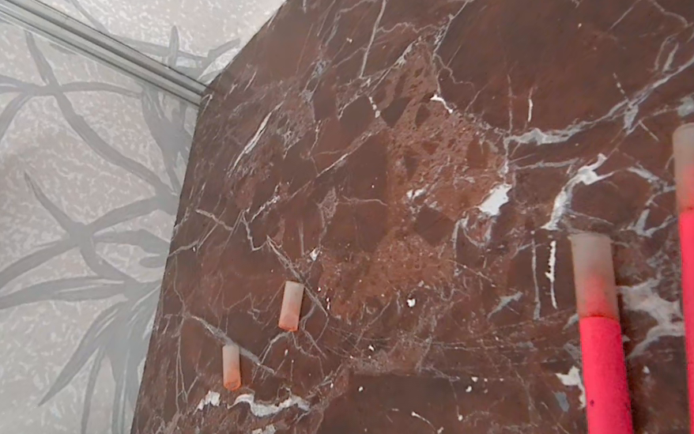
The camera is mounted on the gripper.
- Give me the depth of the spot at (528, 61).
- Its depth is about 34.2 centimeters.
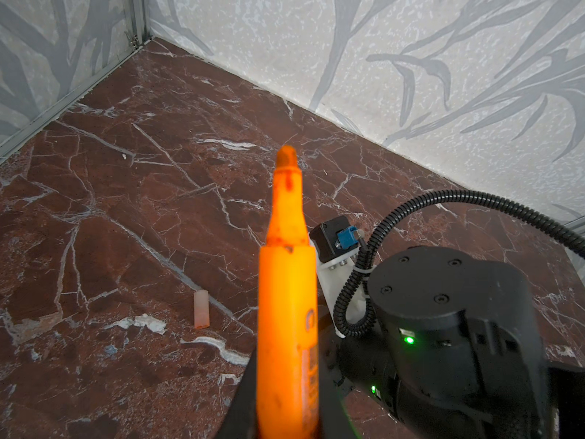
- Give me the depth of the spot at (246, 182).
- Its depth is about 39.0 centimeters.
